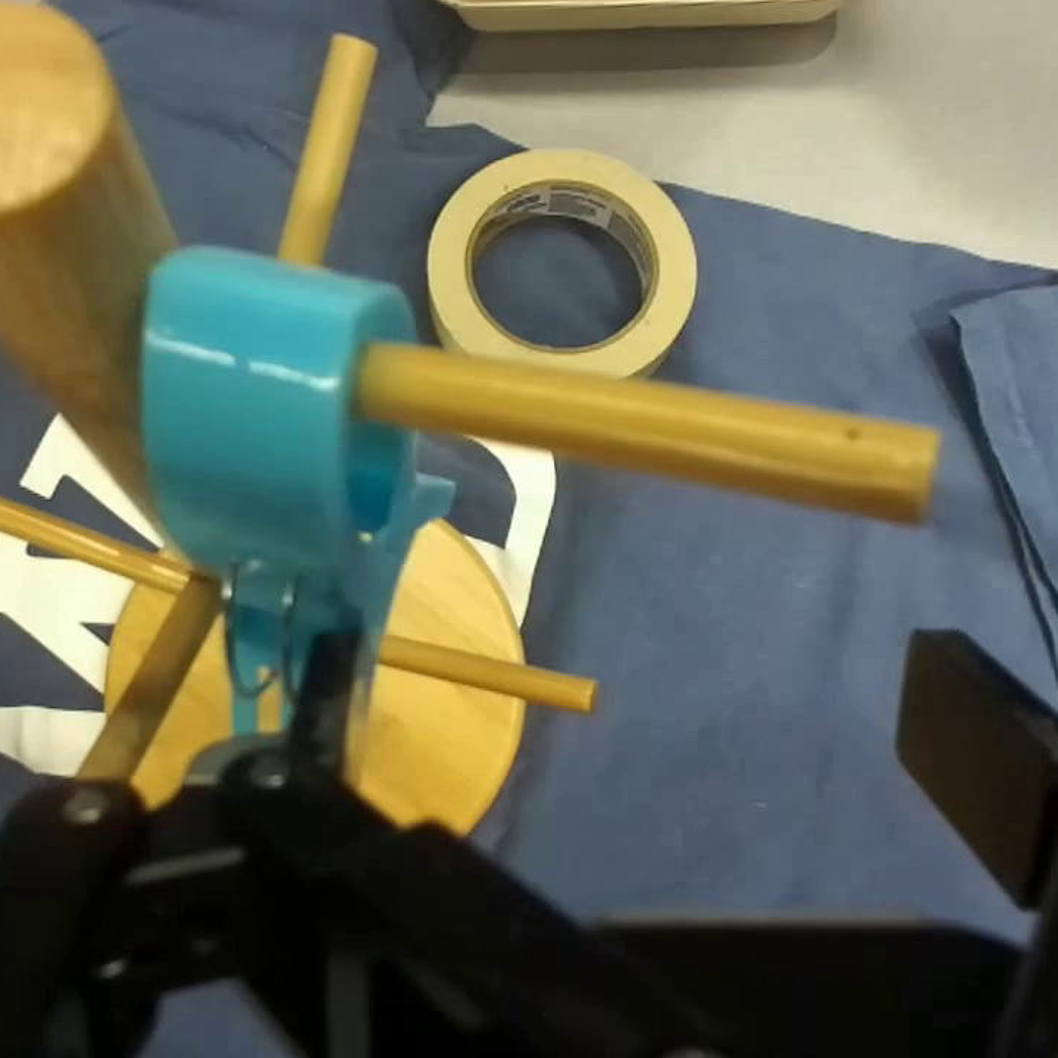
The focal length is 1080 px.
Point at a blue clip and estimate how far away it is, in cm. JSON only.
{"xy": [294, 497], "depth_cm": 12.1}
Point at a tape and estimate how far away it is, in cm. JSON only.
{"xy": [582, 185], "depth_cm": 45.7}
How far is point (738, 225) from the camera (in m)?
0.479
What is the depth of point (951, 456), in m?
0.452
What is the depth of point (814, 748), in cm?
41.2
